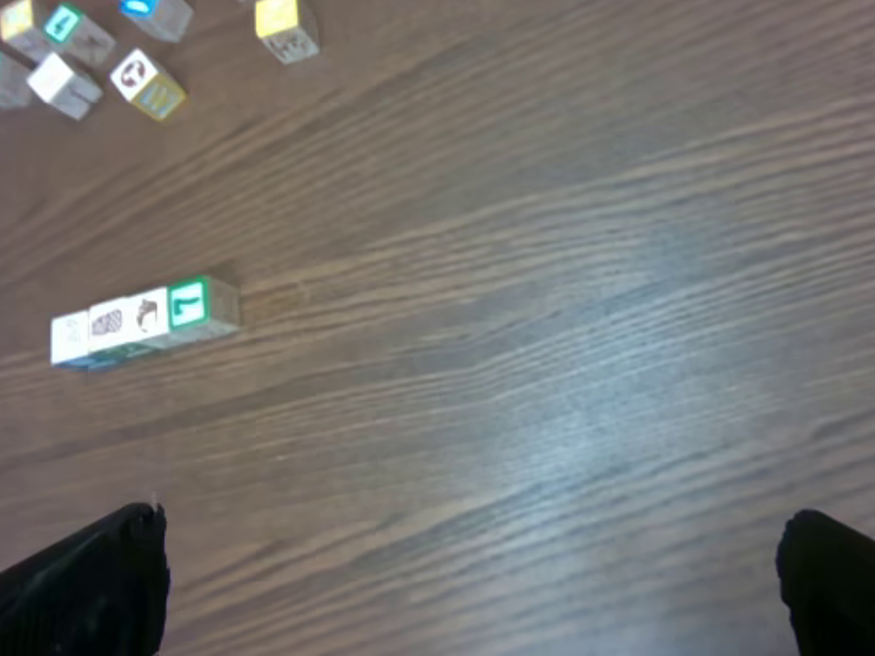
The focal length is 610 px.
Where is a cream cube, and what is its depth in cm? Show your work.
Location: (285, 21)
Edges: (258, 37), (314, 18)
Size in the image = sqrt((314 - 258)^2 + (37 - 18)^2) = 59 px
Physical size ≈ 4.1 cm
Distance from the camera = focal length * physical size / size in the image = 610 * 4.1 / 59 = 42.4 cm
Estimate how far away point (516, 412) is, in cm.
33.5
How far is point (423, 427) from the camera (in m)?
0.35
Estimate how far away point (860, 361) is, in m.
0.30
